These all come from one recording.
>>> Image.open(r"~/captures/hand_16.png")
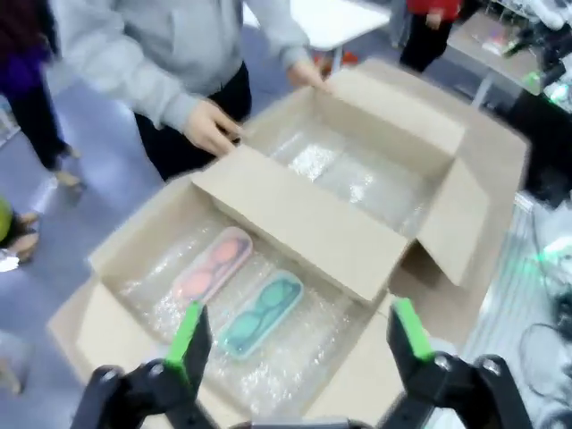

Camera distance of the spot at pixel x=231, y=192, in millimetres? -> 580mm.
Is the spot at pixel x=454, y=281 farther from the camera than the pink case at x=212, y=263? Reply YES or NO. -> NO.
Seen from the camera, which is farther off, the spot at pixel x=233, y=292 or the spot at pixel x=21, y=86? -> The spot at pixel x=21, y=86.
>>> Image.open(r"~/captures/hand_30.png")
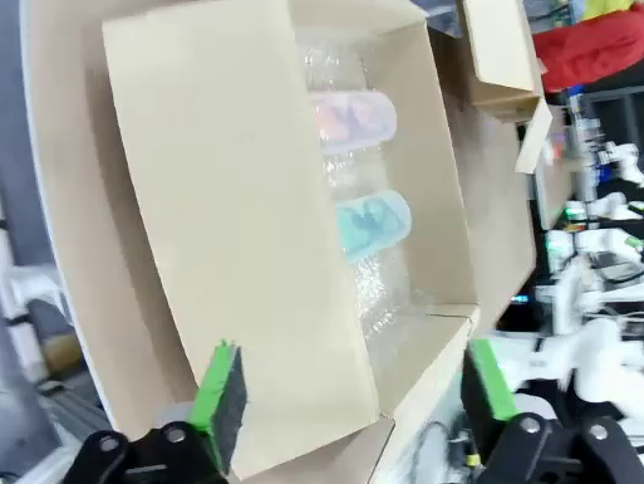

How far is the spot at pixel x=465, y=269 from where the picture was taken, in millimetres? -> 572mm.
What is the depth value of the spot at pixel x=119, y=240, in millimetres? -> 299mm.
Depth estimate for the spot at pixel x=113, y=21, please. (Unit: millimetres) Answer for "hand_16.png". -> 474mm.
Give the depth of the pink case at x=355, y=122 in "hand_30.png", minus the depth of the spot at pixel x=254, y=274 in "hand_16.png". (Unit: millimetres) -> -88mm.
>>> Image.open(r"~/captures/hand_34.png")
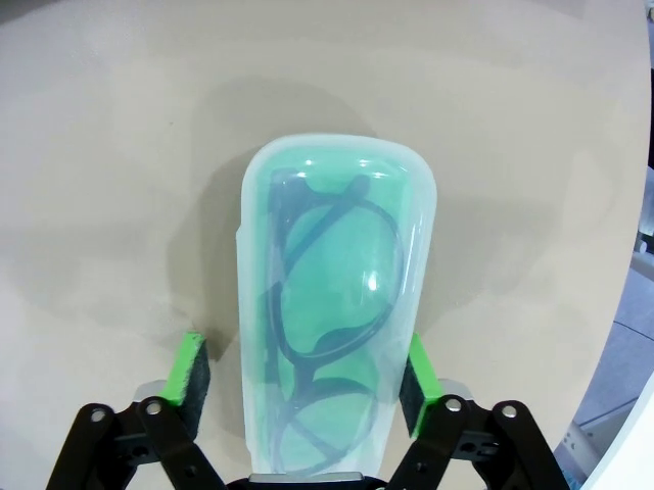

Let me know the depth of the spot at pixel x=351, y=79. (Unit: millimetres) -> 119mm.
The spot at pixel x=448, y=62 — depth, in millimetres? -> 120mm.
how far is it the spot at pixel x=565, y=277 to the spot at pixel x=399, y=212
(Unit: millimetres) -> 114mm.
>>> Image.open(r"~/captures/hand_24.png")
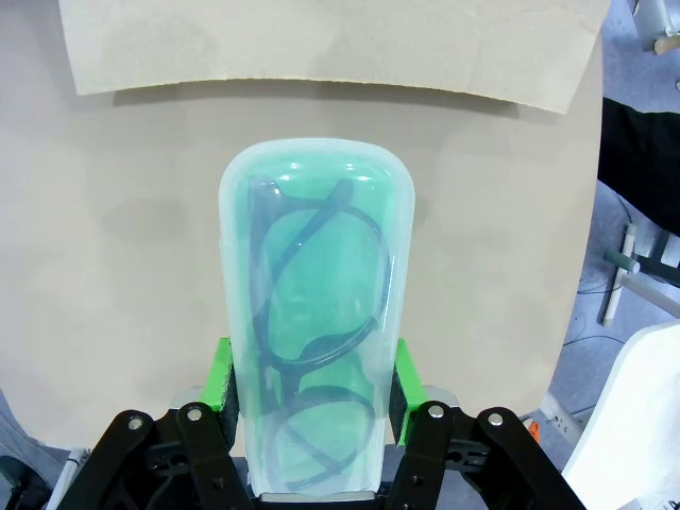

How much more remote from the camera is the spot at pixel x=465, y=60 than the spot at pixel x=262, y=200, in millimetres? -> 103mm.
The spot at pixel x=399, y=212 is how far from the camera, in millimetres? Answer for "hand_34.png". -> 114mm.
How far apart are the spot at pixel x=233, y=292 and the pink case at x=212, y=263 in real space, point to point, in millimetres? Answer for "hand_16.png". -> 69mm.
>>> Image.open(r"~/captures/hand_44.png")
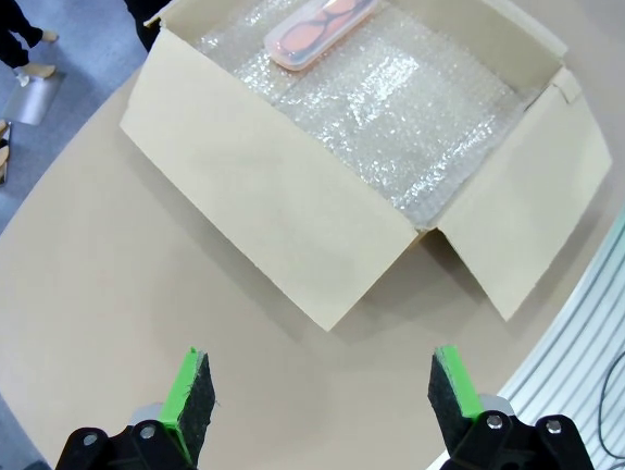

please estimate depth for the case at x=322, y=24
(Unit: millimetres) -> 428mm.
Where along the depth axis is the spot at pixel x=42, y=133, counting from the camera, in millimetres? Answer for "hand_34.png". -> 109mm.
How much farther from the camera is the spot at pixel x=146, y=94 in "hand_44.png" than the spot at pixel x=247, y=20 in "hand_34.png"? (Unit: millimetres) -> 284mm.
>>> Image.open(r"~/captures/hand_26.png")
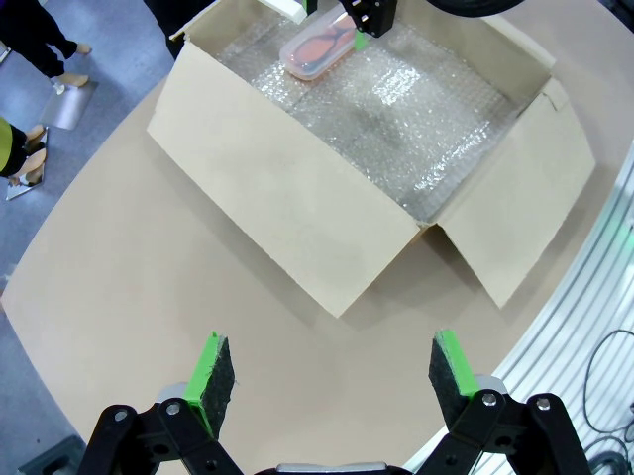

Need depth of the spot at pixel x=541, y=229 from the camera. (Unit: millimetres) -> 328mm.
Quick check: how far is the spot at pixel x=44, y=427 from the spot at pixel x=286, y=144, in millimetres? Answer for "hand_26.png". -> 2022mm.
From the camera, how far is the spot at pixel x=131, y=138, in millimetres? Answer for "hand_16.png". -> 2054mm.
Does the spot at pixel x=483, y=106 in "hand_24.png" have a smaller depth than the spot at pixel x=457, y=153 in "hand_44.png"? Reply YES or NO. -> YES.
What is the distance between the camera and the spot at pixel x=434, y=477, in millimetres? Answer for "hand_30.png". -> 944mm.
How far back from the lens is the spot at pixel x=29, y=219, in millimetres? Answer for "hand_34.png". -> 119mm.
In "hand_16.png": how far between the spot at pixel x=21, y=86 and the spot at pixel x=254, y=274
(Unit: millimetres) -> 1453mm.
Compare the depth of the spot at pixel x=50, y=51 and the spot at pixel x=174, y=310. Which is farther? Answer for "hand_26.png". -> The spot at pixel x=50, y=51.
